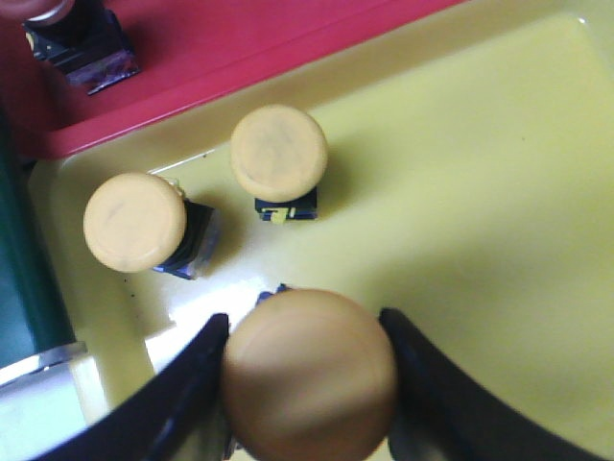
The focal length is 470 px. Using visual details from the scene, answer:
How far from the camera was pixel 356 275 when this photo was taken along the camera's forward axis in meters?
0.248

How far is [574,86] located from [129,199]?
238 millimetres

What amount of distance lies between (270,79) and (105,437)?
0.199 metres

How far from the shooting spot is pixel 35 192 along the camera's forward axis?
227 millimetres

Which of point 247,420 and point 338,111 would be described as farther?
point 338,111

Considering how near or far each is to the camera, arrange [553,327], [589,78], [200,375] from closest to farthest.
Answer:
[200,375]
[553,327]
[589,78]

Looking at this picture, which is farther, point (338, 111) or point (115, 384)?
point (338, 111)

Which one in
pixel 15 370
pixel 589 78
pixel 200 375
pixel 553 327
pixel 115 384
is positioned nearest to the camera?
pixel 200 375

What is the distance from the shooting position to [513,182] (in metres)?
0.253

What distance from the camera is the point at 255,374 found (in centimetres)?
8.9

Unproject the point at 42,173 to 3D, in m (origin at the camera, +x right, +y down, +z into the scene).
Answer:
(-0.127, -0.022, 0.233)

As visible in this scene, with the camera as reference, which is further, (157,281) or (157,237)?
(157,281)

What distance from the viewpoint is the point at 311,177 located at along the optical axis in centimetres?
18.3

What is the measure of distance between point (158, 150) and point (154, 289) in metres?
0.074

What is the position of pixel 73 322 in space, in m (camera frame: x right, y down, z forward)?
(-0.103, 0.046, 0.213)

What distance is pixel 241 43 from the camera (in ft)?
0.893

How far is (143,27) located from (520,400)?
11.26 inches

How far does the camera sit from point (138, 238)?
0.592 feet

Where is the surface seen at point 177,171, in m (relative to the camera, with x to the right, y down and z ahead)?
(-0.070, -0.027, 0.262)

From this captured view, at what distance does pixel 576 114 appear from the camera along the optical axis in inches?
10.18

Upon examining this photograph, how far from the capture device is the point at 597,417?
9.12 inches

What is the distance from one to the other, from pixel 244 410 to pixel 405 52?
21.7 centimetres

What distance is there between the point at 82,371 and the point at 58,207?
3.11 inches
